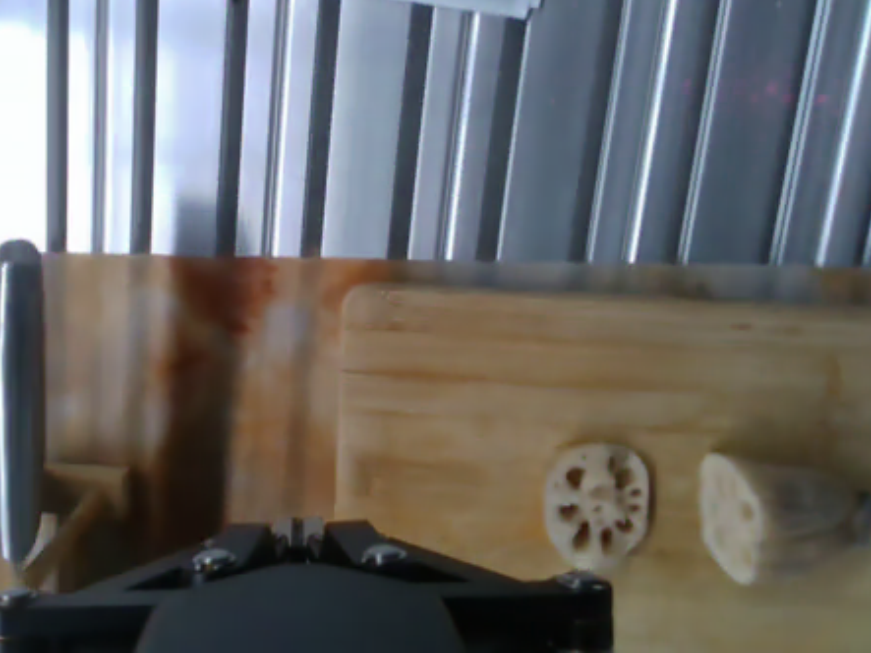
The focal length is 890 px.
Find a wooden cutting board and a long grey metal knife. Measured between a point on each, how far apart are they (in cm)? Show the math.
Wooden cutting board: pixel (492, 378), depth ≈ 39.5 cm
Long grey metal knife: pixel (16, 398), depth ≈ 33.0 cm
Difference in the image plane ≈ 19.0 cm
Depth difference = 39.5 - 33.0 = 6.5 cm
Distance = √(difference in the image plane² + depth difference²) = √(19.0² + 6.5²) = 20.1 cm
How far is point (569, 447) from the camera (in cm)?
39.5
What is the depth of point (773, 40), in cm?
37.3
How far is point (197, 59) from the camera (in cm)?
39.5
